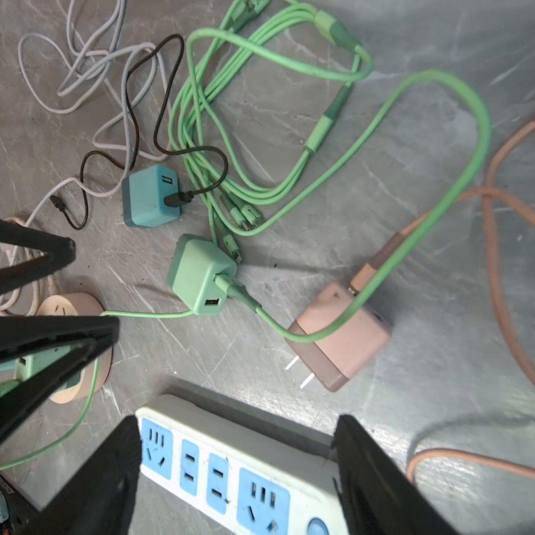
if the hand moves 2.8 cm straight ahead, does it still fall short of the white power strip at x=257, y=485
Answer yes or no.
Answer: yes
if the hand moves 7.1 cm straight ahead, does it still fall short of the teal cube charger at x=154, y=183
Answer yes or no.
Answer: yes
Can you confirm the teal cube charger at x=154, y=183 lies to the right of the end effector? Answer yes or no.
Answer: no
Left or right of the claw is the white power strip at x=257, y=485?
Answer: right
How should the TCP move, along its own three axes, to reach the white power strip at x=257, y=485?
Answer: 1.4 cm to the right; 11.0 cm down; 4.3 cm forward
